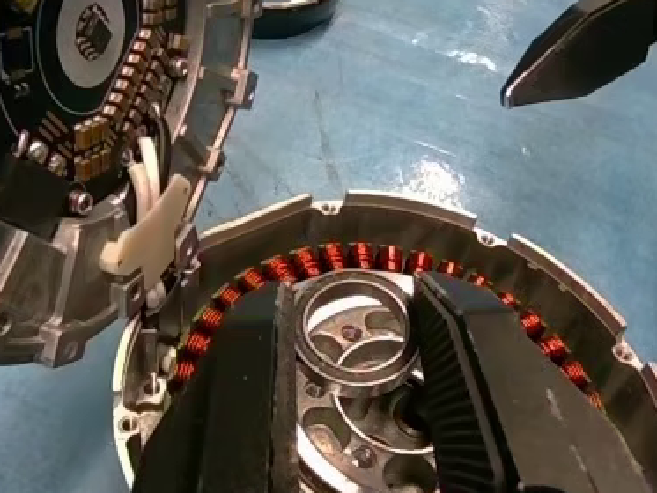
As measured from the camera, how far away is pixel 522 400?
7.4 cm

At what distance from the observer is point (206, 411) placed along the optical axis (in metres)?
0.07

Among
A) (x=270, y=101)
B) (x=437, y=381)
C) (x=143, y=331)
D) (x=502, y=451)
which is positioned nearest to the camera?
(x=502, y=451)

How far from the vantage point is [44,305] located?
95 mm

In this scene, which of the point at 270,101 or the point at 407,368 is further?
the point at 270,101

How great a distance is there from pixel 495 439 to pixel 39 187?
0.07 meters

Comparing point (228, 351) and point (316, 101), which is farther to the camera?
point (316, 101)

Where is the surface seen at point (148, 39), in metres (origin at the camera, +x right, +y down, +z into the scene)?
(-0.028, -0.033, 0.106)

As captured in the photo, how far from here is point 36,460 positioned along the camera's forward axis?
12.9 centimetres

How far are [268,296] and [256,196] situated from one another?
9.3 cm

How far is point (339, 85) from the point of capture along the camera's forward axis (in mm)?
238

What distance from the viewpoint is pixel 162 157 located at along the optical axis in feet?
0.38

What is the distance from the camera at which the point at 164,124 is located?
4.59 inches

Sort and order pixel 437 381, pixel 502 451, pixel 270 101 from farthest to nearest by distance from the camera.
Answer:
1. pixel 270 101
2. pixel 437 381
3. pixel 502 451

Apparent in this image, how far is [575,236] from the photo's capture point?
20.6cm

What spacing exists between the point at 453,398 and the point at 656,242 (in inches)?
6.11

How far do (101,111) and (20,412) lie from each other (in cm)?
6.8

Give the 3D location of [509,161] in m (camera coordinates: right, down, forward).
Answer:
(0.059, -0.028, 0.227)

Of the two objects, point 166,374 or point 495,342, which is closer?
point 495,342

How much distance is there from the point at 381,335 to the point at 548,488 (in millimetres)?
55

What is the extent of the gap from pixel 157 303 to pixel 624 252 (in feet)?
0.47

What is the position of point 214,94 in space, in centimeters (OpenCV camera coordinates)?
(-2.1, -2.8, 12.6)

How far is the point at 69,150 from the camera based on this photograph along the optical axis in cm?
9.8
